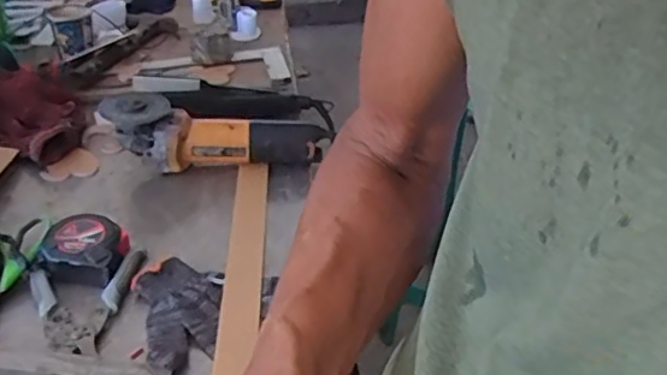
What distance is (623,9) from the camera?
0.20 metres

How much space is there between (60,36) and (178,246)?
1.814 ft

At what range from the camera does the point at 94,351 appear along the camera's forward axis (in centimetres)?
64.1

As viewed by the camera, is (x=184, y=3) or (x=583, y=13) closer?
(x=583, y=13)

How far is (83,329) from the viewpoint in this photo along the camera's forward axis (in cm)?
65.9

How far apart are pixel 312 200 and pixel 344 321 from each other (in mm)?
96

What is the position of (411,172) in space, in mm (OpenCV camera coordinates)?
(49, -9, 431)

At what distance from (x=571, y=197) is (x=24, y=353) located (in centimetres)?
55.6

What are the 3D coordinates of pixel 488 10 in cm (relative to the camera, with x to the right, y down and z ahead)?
(5.6, -6.5, 25.0)

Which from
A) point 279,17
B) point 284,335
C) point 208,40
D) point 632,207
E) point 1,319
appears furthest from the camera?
point 279,17

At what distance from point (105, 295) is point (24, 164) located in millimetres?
323

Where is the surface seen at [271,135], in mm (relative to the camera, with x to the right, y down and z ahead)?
(-82, -70, 913)

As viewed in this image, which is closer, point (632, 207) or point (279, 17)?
point (632, 207)

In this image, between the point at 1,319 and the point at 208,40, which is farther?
the point at 208,40

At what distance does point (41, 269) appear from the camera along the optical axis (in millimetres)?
726

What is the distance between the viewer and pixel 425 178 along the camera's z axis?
17.12 inches

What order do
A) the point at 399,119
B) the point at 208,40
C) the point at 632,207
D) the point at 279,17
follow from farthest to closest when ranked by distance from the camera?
1. the point at 279,17
2. the point at 208,40
3. the point at 399,119
4. the point at 632,207

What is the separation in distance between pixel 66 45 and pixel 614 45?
1.10 meters

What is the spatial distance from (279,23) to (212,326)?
0.85m

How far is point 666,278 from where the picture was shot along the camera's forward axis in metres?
0.20

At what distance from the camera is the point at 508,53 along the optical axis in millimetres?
238

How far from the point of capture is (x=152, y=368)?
617 millimetres

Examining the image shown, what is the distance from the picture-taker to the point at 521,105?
0.783 feet
